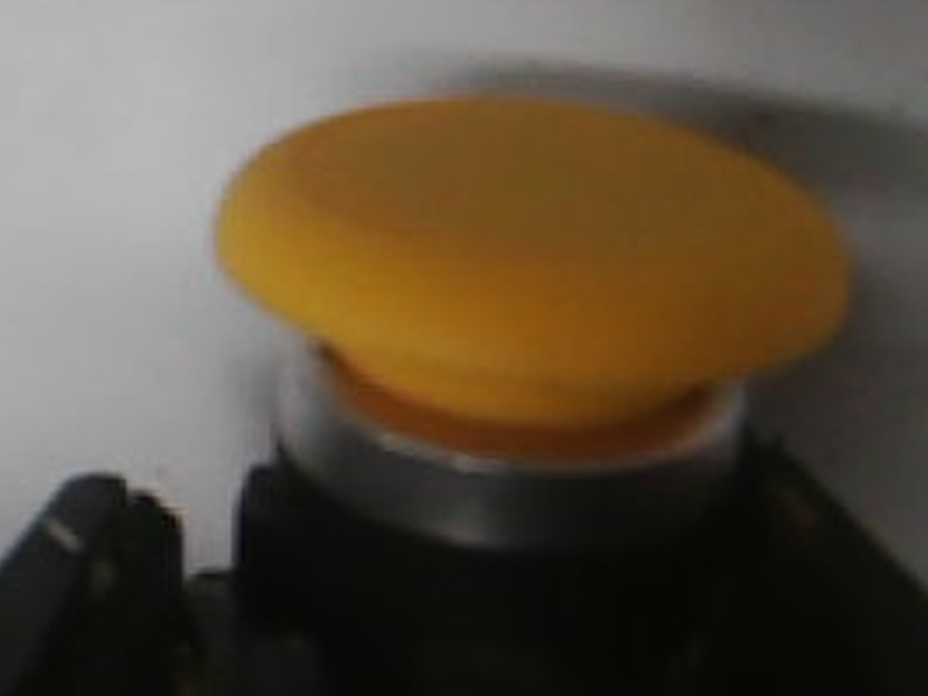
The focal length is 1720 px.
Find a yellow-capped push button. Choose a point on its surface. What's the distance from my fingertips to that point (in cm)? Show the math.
Where the fingertips would meet: at (446, 603), depth ≈ 11.7 cm
Yellow-capped push button: at (520, 260), depth ≈ 9.9 cm
Ahead = object depth - fingertip depth = 9.9 - 11.7 = -1.8 cm
Right of the fingertips ≈ 0.4 cm
Down from the fingertips ≈ -2.4 cm
Straight-line distance = √(ahead² + right² + down²) = √((-1.8)² + 0.4² + (-2.4)²) = 3.0 cm
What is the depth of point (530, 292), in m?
0.10
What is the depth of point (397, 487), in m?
0.10
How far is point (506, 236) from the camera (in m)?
0.10
